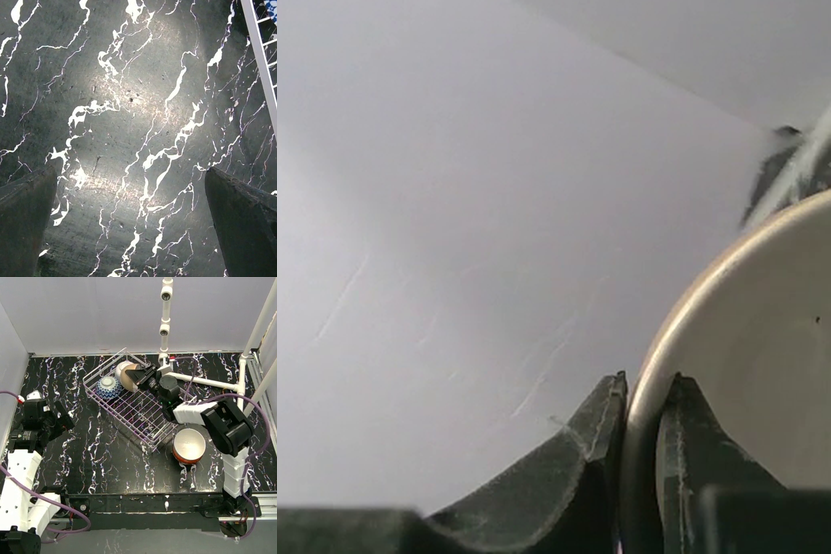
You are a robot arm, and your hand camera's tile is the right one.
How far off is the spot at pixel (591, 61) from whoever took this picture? 0.711 meters
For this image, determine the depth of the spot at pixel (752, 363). 0.148 meters
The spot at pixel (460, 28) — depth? 0.696 meters
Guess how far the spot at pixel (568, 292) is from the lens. 0.694 meters
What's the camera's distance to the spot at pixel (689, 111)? 0.722 meters
